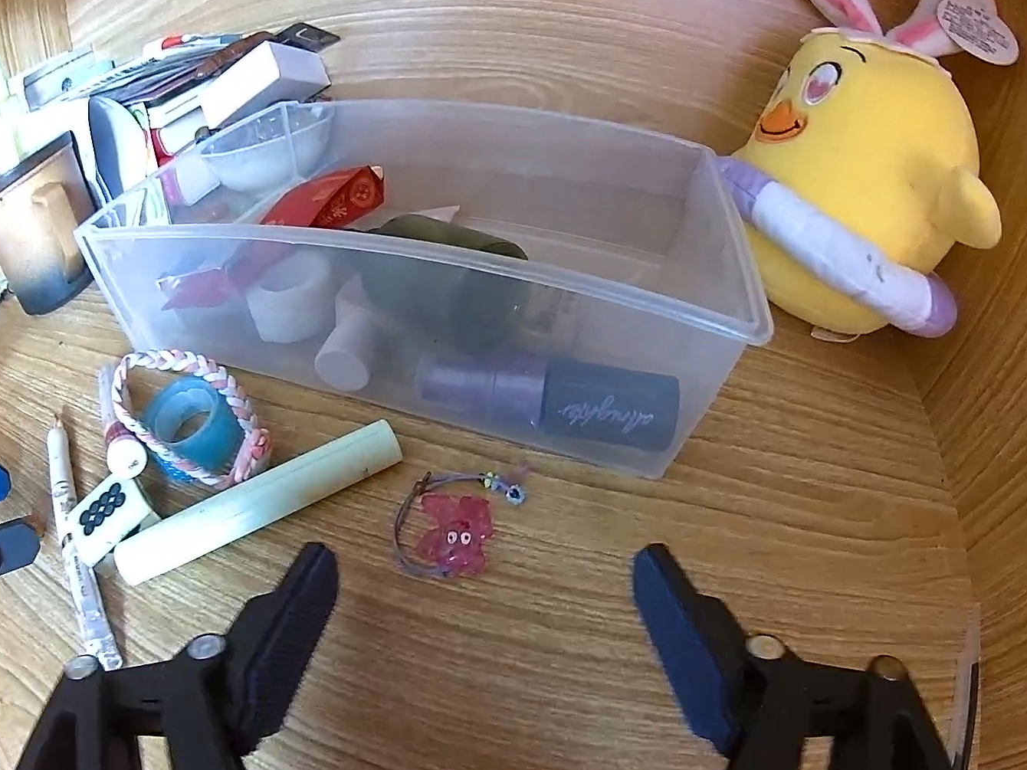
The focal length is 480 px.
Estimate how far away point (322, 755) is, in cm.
10.1
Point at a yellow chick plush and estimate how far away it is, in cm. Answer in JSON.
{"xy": [838, 139], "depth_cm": 12.9}
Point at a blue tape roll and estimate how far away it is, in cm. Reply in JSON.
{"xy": [212, 446], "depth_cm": 14.7}
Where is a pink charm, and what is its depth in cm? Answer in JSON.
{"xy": [463, 522], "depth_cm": 14.1}
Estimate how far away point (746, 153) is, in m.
0.186
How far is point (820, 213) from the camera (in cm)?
13.9
